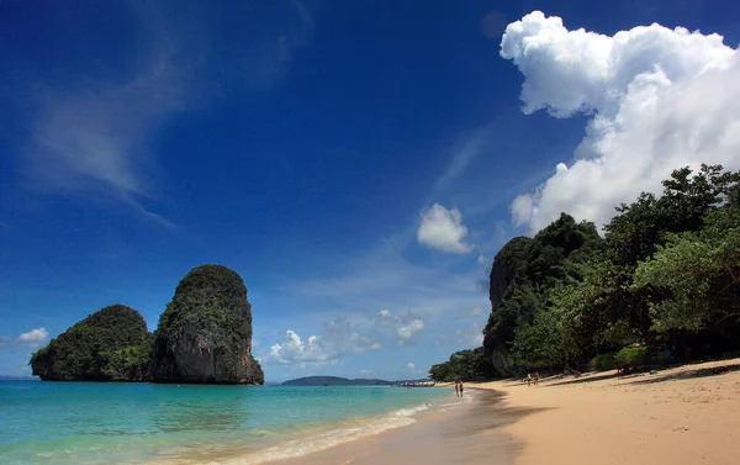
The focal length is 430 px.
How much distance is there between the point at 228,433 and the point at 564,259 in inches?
2401

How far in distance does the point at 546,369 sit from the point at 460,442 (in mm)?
48772

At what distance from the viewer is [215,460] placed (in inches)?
356

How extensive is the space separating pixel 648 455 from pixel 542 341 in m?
40.5

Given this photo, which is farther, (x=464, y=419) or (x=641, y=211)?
(x=641, y=211)

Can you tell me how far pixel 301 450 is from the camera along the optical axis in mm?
9836

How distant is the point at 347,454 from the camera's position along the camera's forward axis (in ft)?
29.4

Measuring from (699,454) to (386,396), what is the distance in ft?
149

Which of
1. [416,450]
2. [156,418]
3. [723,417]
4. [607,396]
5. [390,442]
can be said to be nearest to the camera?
[723,417]

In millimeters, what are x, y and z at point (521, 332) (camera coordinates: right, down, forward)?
(19375, 12811, 55469)

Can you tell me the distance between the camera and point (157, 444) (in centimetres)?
1141

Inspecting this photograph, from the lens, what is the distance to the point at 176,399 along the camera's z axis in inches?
1436

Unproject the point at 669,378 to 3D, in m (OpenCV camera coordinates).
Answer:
(11.20, 5.45, 16.20)

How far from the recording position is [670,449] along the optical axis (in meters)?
5.45

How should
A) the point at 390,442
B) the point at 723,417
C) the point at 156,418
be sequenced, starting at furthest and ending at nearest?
the point at 156,418 > the point at 390,442 > the point at 723,417

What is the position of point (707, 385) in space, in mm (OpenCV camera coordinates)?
(9023, 4091, 11570)

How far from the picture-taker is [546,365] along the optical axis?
4941cm

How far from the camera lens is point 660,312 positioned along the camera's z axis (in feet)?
57.6

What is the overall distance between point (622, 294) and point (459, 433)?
44.3 ft

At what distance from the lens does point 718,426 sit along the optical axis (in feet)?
20.7

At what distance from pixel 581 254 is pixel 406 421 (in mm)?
48029

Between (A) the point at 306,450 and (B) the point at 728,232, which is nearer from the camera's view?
(A) the point at 306,450

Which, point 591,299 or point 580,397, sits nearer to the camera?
point 580,397
